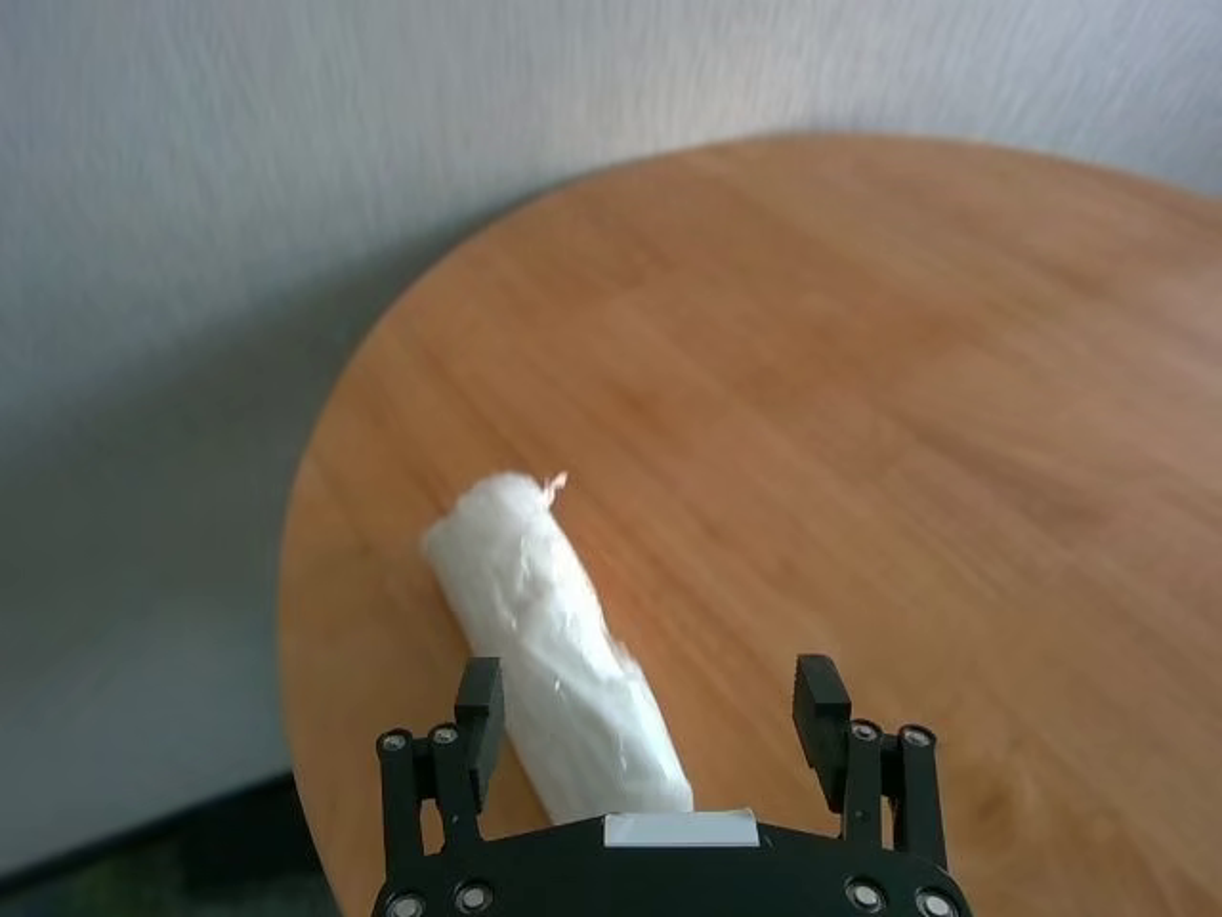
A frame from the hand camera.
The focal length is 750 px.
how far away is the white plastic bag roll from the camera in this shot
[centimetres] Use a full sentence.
The camera sees the white plastic bag roll at a depth of 21.3 cm.
